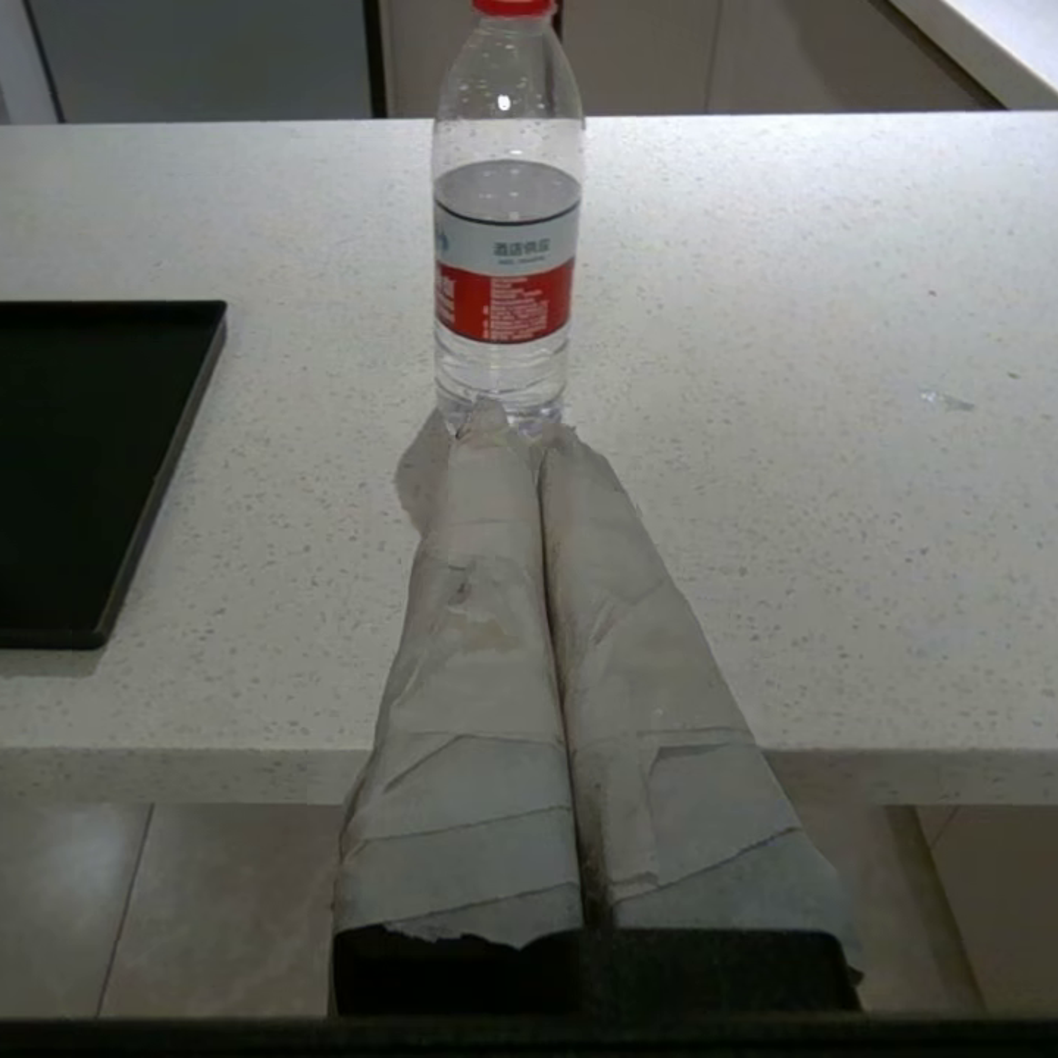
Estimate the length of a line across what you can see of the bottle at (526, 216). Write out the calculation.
True span ≈ 6.0 cm
Opposite edges: (435, 216), (578, 216)
Span in pixels = 578 − 435 = 143 px
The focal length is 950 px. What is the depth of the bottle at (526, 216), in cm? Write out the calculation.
Depth = focal length × true span ÷ span in pixels = 950 × 6.0 ÷ 143 = 39.9 cm
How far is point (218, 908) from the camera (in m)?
1.126
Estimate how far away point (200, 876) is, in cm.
115.3
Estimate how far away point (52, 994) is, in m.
1.069
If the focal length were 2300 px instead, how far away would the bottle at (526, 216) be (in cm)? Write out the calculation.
Depth = focal length × true span ÷ span in pixels = 2300 × 6.0 ÷ 143 = 96.5 cm
